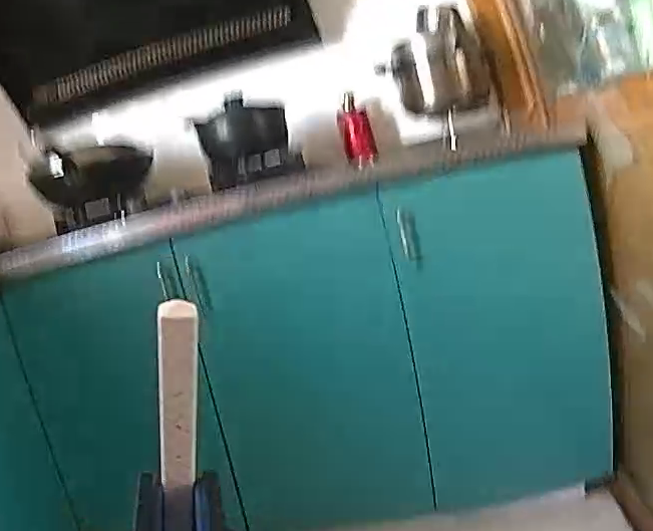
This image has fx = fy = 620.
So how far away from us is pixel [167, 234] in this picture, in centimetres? 117.9
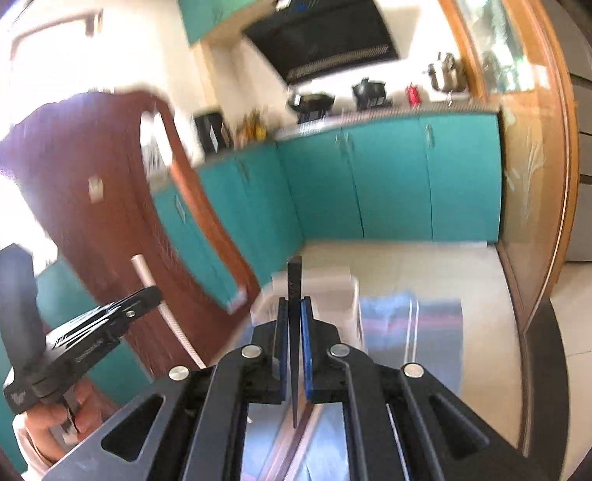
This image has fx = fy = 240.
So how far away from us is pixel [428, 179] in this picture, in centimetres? 106.9
